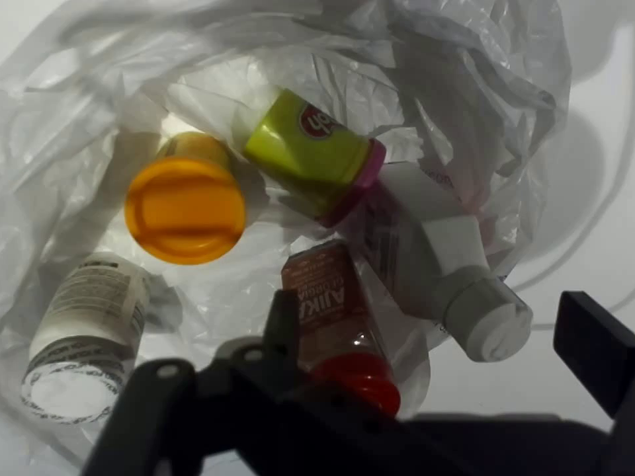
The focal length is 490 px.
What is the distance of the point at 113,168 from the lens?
24.2 cm

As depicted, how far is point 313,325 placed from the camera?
0.23 metres

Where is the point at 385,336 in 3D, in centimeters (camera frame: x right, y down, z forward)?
(3.4, 4.9, 23.8)

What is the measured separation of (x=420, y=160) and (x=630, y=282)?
21.0 centimetres

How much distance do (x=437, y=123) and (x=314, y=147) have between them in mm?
79

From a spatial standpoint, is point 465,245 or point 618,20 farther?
point 618,20

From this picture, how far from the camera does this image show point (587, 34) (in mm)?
250

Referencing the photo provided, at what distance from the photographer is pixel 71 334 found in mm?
221

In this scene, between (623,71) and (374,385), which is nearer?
(374,385)

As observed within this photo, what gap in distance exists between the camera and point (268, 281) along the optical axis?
29.9 centimetres

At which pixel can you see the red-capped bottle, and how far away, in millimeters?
[325, 297], 244 millimeters

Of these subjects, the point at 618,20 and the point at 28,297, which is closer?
the point at 618,20

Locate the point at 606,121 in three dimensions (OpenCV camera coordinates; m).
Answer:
(0.170, -0.068, 0.279)

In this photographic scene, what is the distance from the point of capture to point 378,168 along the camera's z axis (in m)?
0.22

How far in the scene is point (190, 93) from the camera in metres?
0.24

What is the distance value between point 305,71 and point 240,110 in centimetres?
3.8

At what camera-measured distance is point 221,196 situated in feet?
0.69

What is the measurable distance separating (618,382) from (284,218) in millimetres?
189
